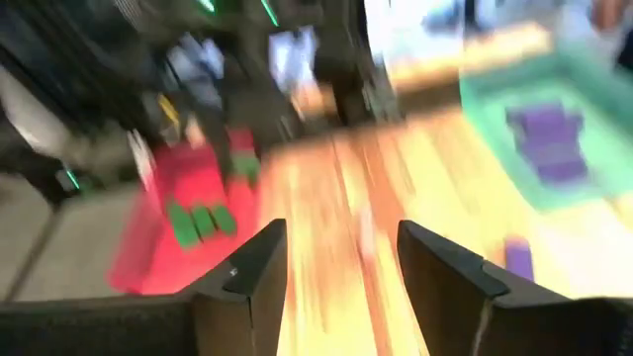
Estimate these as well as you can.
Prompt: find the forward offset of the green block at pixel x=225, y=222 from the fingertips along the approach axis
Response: 34.9 cm

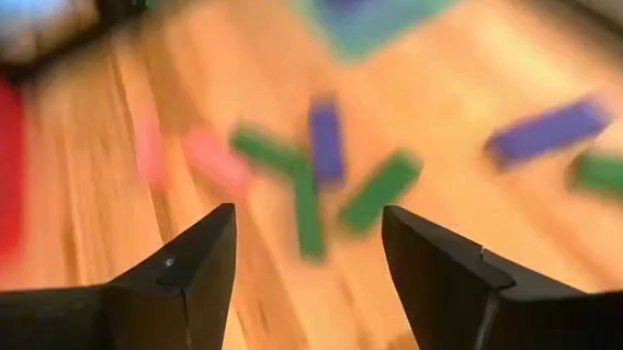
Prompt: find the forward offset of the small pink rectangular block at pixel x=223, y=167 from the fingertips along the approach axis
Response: 20.6 cm

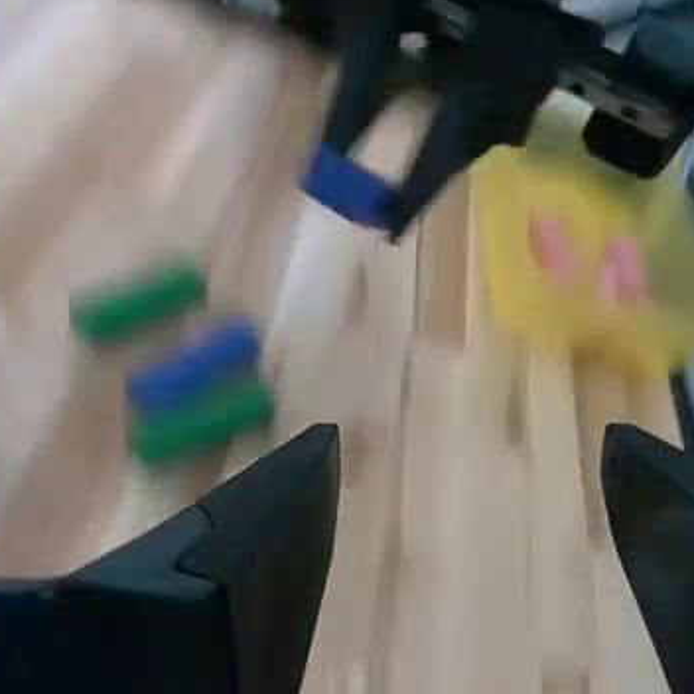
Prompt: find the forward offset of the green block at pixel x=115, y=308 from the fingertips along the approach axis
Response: 23.2 cm

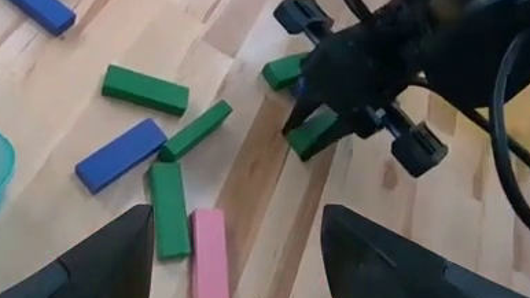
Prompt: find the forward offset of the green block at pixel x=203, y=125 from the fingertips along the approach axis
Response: 26.6 cm

